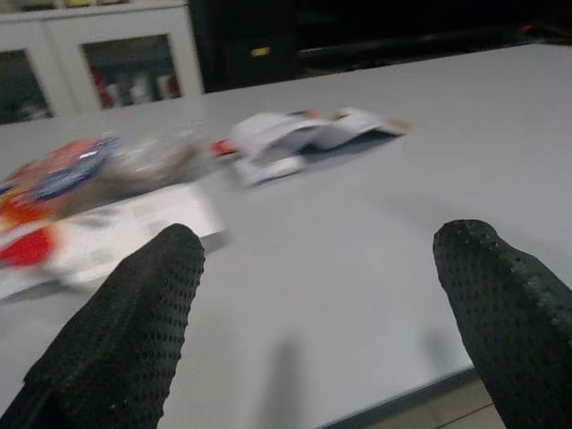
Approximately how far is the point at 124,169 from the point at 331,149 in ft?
0.823

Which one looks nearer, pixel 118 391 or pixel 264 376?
pixel 118 391

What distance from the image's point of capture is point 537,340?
0.202 feet

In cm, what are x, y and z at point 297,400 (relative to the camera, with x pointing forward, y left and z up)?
(19.8, -0.5, -10.2)

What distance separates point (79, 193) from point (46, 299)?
0.121 meters

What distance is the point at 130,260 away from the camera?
3.05 inches

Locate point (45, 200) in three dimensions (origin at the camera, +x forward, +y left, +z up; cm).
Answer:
(33.1, 22.2, 1.2)

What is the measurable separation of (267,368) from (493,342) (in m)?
0.165

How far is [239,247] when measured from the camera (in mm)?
319

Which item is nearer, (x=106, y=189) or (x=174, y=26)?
(x=106, y=189)

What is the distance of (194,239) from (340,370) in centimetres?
15.2

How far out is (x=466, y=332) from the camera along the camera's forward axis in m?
0.085

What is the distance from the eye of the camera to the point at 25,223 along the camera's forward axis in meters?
0.322

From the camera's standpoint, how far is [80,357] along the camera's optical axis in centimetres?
5.5

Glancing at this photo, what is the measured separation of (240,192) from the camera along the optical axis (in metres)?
0.404

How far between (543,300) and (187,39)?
115.9cm

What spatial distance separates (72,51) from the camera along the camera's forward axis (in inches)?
38.49

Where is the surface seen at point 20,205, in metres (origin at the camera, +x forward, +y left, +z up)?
(0.325, 0.241, 0.008)

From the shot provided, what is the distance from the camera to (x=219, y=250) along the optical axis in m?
0.318

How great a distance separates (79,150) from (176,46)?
79.0 centimetres

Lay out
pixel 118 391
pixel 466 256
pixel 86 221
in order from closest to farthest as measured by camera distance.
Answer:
pixel 118 391 < pixel 466 256 < pixel 86 221

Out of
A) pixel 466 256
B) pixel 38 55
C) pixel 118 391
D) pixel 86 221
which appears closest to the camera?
pixel 118 391
